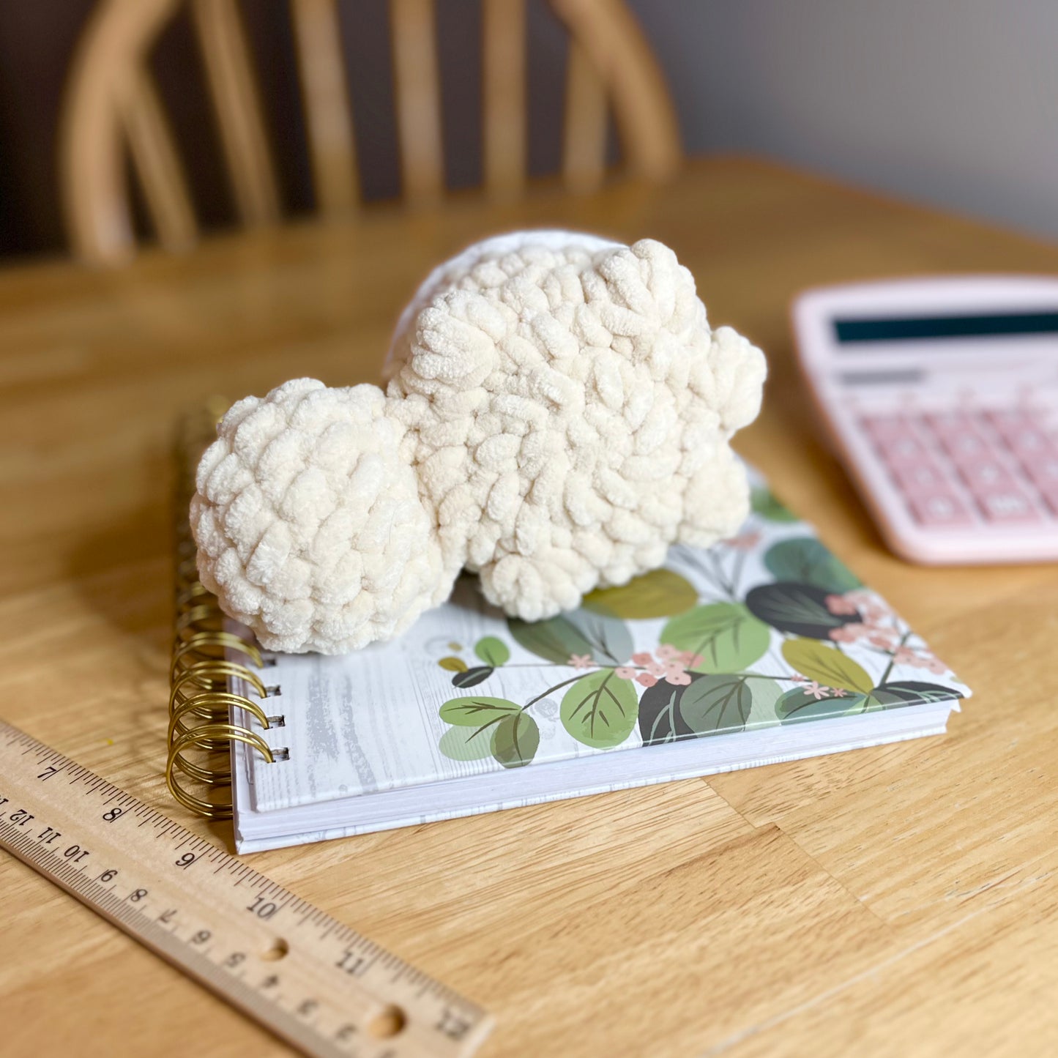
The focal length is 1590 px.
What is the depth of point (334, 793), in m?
0.35
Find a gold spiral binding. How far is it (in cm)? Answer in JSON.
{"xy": [206, 658], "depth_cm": 40.0}
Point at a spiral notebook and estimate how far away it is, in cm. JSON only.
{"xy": [556, 694], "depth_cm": 38.0}
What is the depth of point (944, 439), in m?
0.49
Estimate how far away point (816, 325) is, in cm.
52.8
